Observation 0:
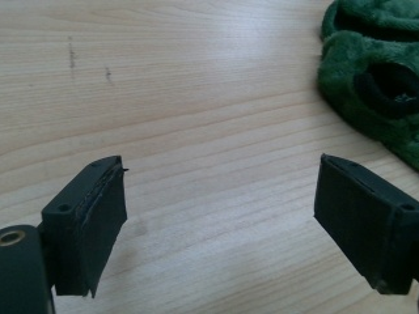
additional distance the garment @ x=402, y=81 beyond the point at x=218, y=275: 0.040 meters
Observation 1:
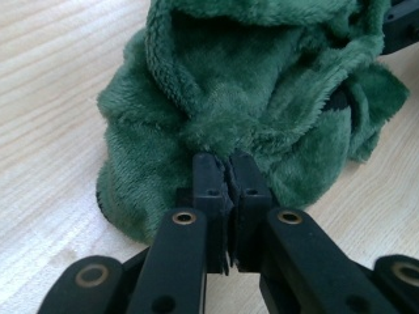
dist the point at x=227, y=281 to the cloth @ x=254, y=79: 0.092 meters
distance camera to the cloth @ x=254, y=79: 0.121 meters
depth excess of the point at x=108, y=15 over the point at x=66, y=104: 0.029 meters
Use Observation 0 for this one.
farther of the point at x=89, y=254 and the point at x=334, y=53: the point at x=334, y=53
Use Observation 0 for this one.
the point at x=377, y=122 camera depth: 0.180 meters
